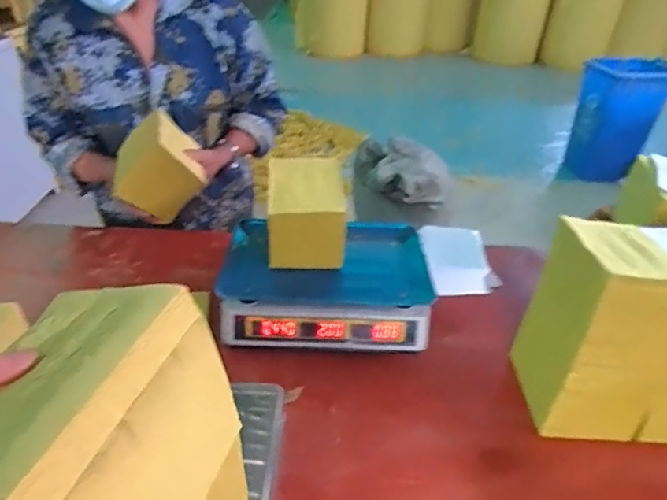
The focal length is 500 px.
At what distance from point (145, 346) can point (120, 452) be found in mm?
61

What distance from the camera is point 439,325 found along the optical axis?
801 millimetres

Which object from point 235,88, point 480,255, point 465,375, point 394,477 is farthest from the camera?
point 235,88

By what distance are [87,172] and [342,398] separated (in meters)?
0.738

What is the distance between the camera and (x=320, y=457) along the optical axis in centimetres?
59.9

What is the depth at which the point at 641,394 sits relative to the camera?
2.037 ft

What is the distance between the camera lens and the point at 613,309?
0.568 m

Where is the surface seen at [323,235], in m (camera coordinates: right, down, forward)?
(-0.016, -0.021, 0.757)

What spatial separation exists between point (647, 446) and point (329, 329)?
44.7 centimetres

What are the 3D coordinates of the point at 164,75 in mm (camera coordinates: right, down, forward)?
(-342, -352, 1029)

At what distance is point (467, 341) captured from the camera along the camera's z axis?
784mm

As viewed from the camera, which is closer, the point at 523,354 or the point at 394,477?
the point at 394,477

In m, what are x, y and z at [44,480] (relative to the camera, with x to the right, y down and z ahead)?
(-0.135, 0.108, 0.222)

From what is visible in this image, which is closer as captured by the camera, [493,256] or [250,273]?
[250,273]

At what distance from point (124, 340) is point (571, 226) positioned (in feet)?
1.871

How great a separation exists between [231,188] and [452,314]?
0.629 metres

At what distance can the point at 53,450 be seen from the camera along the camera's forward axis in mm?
229

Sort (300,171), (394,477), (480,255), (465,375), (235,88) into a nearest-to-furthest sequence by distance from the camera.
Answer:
1. (394,477)
2. (465,375)
3. (300,171)
4. (480,255)
5. (235,88)

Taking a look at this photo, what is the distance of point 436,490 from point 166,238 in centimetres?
72.7

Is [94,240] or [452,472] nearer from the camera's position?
[452,472]

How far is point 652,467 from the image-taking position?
0.613m

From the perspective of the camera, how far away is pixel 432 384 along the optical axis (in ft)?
2.326

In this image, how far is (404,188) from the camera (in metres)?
1.755
